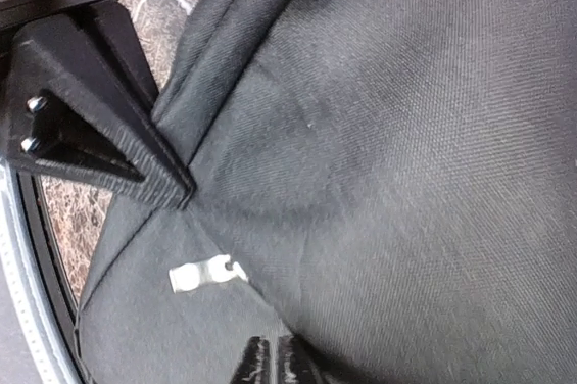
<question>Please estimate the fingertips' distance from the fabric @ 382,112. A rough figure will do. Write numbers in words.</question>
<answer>Eight centimetres</answer>
